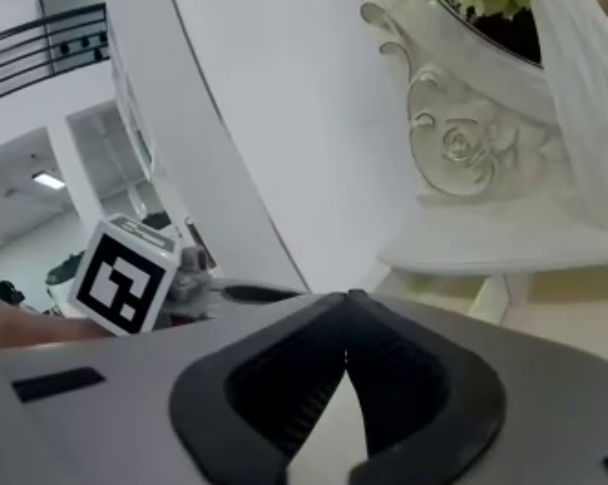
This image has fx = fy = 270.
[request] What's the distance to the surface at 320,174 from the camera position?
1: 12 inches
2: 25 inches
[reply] 2: 25 inches
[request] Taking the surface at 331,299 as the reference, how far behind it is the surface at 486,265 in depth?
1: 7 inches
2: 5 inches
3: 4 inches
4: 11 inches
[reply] 2: 5 inches
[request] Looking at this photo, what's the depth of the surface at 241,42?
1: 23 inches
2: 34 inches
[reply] 1: 23 inches
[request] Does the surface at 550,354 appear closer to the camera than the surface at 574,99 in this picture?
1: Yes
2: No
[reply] 1: Yes
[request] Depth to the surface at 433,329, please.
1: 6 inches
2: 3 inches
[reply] 2: 3 inches
